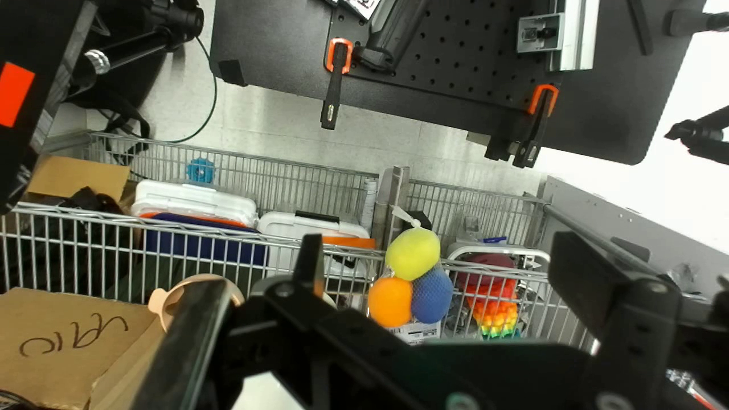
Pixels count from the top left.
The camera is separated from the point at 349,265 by 1.016 m.
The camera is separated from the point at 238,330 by 0.108 m.
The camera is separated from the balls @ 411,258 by 0.587 m.
